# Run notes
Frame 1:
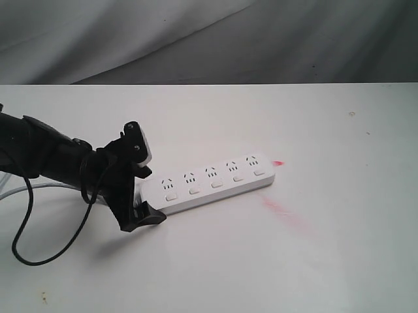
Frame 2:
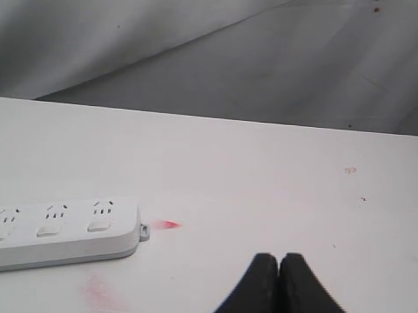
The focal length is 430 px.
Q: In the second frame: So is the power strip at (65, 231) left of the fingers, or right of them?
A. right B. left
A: B.
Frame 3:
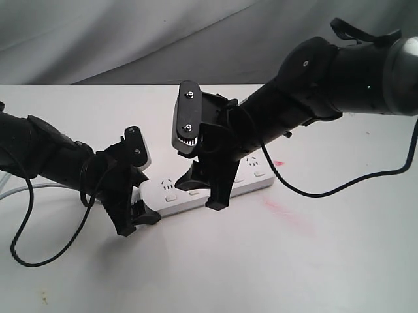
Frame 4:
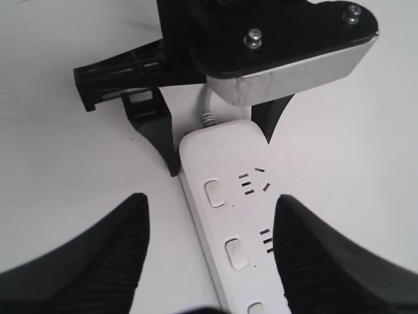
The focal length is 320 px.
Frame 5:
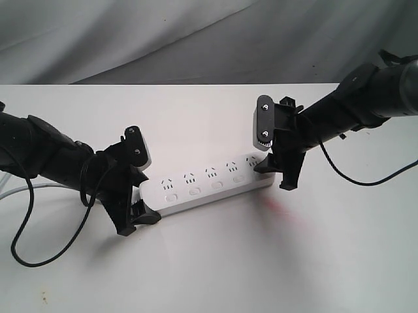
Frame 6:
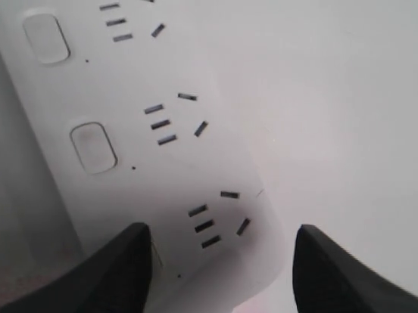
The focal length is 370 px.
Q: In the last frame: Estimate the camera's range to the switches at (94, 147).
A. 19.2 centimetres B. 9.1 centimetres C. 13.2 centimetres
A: C.
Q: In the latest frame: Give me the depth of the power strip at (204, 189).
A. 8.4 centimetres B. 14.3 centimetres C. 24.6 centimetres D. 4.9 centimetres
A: B.
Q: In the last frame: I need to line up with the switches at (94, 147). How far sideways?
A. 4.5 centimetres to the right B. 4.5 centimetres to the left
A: B.
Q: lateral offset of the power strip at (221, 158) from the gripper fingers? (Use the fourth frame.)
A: 1.0 centimetres to the right
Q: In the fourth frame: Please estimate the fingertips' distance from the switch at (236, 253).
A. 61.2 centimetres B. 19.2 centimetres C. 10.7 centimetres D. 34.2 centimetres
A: C.
